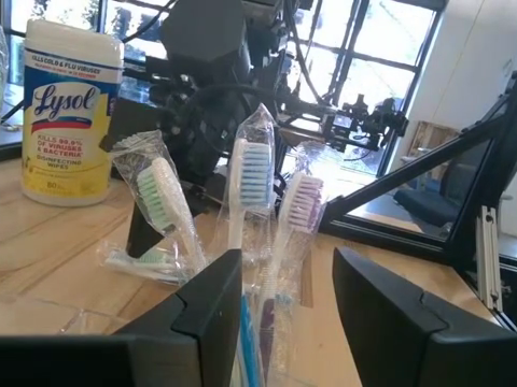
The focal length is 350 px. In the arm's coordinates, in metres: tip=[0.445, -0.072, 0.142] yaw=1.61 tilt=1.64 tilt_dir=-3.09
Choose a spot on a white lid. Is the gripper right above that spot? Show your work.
White lid: at (74, 41)
Where the gripper would land: below the picture
Gap right in the picture ≈ -0.235 m
Gap up in the picture ≈ 0.314 m
Picture right, in the arm's axes = (cos(yaw), sin(yaw)) = (cos(1.61), sin(1.61)) = (-0.039, 0.999)
Picture up, in the arm's axes = (-sin(yaw), cos(yaw)) = (-0.999, -0.039)
Move = gap right * picture right + gap up * picture up = -0.235 * (-0.039, 0.999) + 0.314 * (-0.999, -0.039) = (-0.305, -0.247) m
New position = tip + move = (0.445, -0.072) + (-0.305, -0.247) = (0.140, -0.319) m
Distance to move = sqrt((-0.305)^2 + (-0.247)^2) = 0.392 m
Lined up (within 0.02 m)? 0.392 >= 0.02, so no
